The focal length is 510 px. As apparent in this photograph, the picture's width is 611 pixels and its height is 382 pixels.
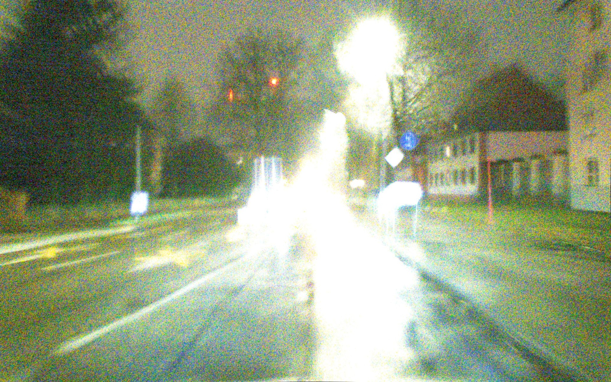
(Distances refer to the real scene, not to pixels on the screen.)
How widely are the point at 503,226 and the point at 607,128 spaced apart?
525 inches

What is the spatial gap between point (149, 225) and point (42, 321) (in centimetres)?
1647

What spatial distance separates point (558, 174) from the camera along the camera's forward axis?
3310 cm

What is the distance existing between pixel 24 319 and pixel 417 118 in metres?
15.3

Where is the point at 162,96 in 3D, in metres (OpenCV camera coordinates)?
(-15.29, -8.92, 52.98)

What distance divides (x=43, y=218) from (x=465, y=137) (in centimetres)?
4277

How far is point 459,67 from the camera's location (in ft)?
62.8

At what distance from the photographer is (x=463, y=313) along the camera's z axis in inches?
279

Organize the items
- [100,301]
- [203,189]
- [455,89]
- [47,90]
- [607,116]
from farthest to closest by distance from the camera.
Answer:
[203,189], [47,90], [607,116], [455,89], [100,301]

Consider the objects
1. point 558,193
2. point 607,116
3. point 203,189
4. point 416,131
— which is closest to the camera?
point 416,131

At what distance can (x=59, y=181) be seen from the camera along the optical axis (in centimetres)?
2680

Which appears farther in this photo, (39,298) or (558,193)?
(558,193)

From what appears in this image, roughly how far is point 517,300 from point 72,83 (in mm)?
28474

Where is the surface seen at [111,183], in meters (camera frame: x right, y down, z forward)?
(-11.70, -0.24, 30.18)

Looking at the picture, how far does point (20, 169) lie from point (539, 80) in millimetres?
46063

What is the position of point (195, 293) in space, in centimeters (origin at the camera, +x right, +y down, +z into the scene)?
(-177, 156, 793)

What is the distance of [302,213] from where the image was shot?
2502 cm

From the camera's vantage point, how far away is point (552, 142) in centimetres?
4847

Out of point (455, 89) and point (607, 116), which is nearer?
point (455, 89)

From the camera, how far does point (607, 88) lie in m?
27.5

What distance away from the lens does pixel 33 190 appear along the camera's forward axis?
1132 inches

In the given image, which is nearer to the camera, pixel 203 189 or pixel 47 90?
pixel 47 90

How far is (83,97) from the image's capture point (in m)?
30.0
